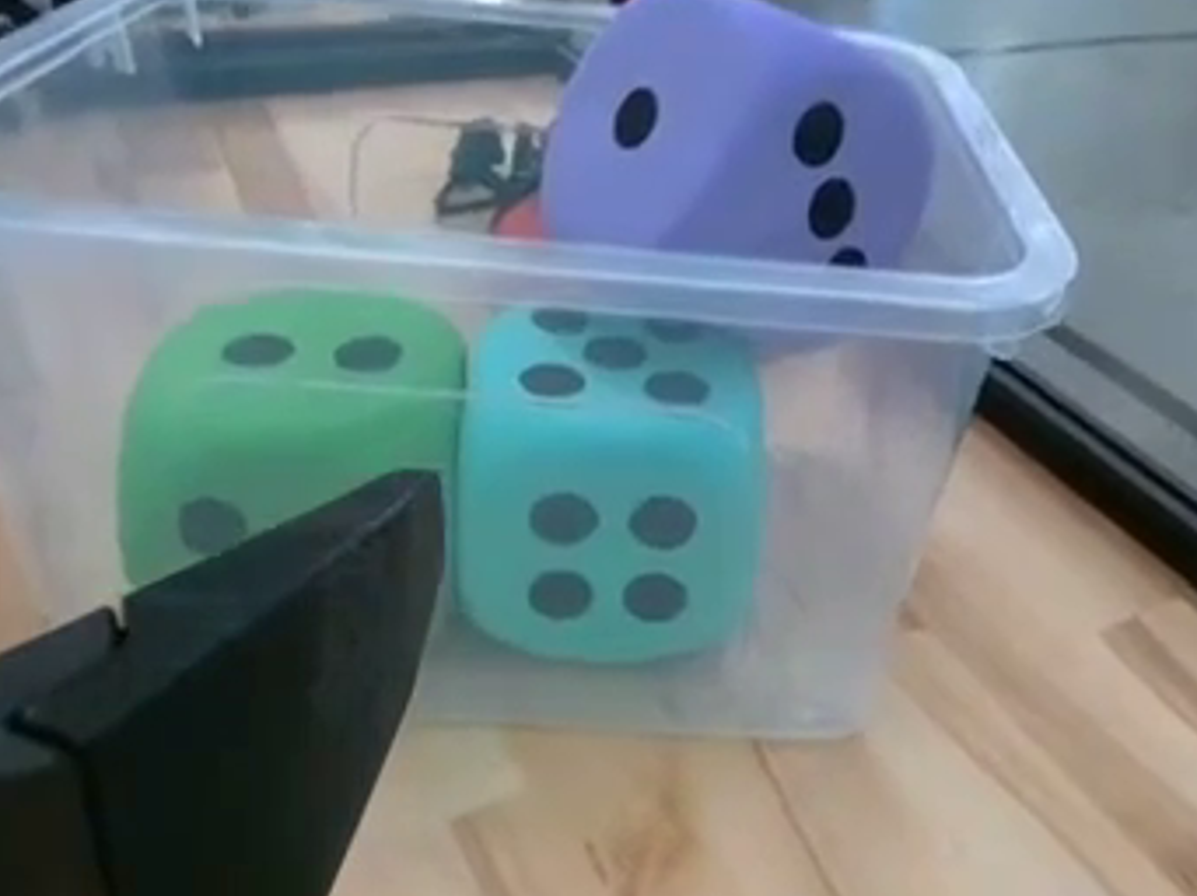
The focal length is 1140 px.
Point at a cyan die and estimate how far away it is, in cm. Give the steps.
Location: (607, 526)
Edges: (461, 474), (764, 503)
Size in the image = √((764 - 461)² + (503 - 474)²) = 304 px
Real size ≈ 6.7 cm
Depth = focal length · real size / size in the image = 1140 · 6.7 / 304 = 25.1 cm
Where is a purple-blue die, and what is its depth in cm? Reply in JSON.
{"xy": [740, 138], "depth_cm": 27.8}
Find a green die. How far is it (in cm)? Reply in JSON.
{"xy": [299, 400], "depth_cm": 23.7}
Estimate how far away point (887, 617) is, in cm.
28.4
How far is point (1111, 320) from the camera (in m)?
2.469
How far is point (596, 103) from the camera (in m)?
0.314
